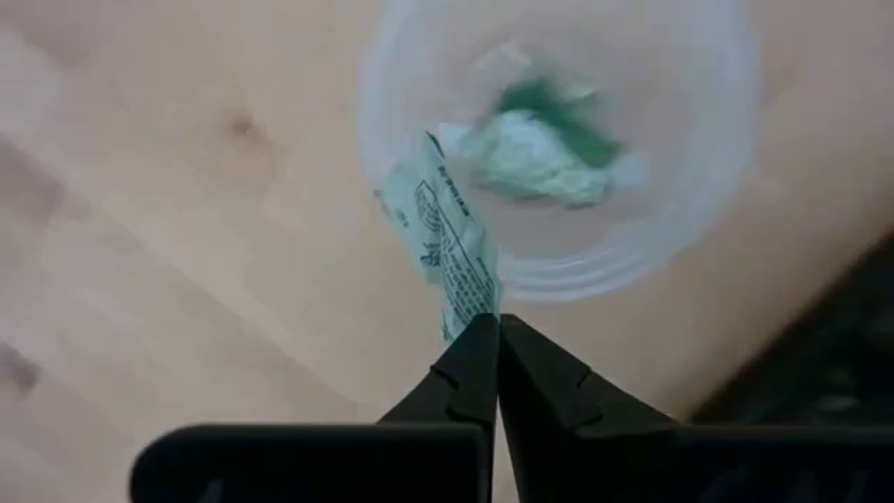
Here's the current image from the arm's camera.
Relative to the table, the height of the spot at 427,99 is 0 centimetres.
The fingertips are 8 centimetres off the table.
